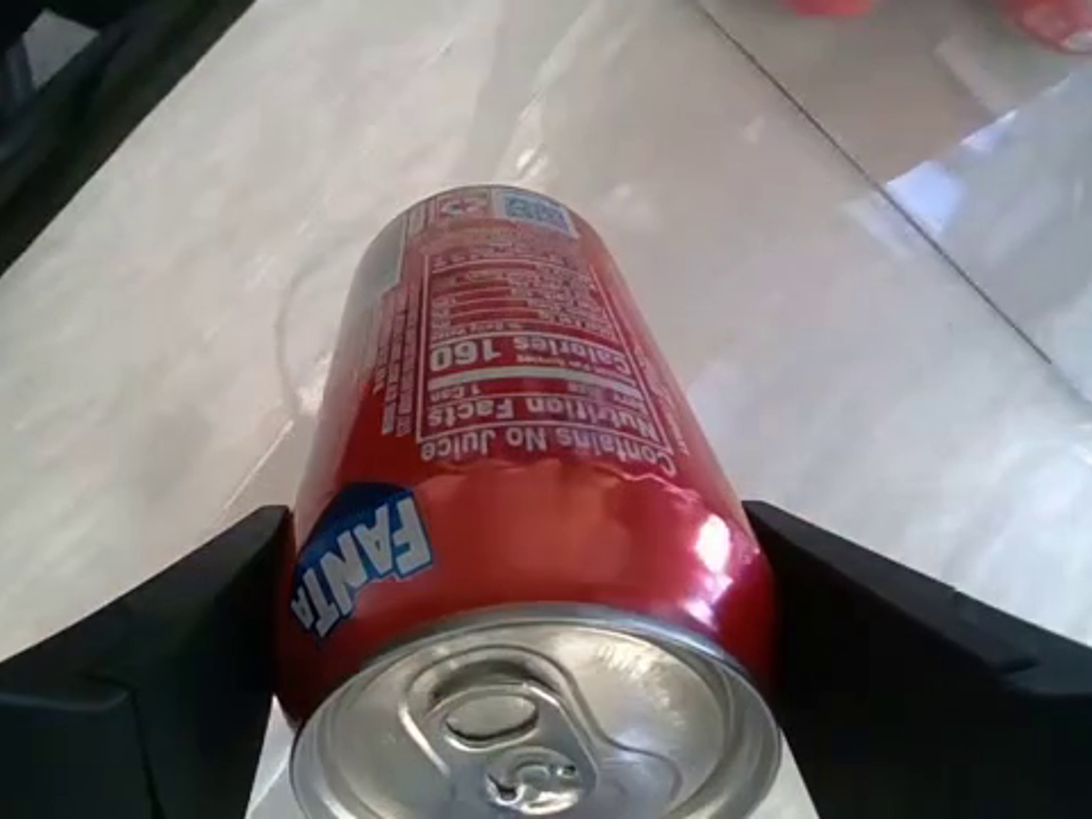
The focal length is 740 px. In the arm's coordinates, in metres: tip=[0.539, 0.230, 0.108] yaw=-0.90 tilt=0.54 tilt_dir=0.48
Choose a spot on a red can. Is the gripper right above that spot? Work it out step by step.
Red can: at (526, 547)
Going straight down, the gripper lands at: (515, 536)
Offset right in the picture ≈ -0.008 m
Offset up in the picture ≈ -0.002 m
Picture right, in the arm's axes = (cos(yaw), sin(yaw)) = (cos(-0.90), sin(-0.90)) = (0.622, -0.783)
Picture up, in the arm's axes = (-sin(yaw), cos(yaw)) = (0.783, 0.622)
Move = offset right × picture right + offset up × picture up = -0.008 × (0.622, -0.783) + (-0.002) × (0.783, 0.622) = (-0.007, 0.005) m
Target = tip + move = (0.539, 0.230) + (-0.007, 0.005) = (0.532, 0.235) m
Distance to move = √((-0.007)² + 0.005²) = 0.009 m
Lined up (within 0.02 m)? 0.009 < 0.02, so yes
